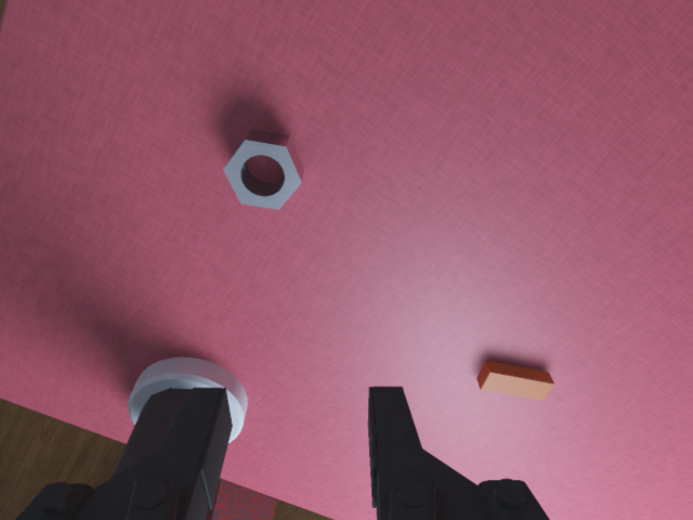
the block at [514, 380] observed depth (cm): 37
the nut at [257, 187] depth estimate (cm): 29
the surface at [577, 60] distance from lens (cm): 26
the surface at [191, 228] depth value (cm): 31
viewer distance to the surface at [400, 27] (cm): 25
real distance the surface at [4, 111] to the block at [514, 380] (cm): 38
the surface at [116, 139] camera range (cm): 28
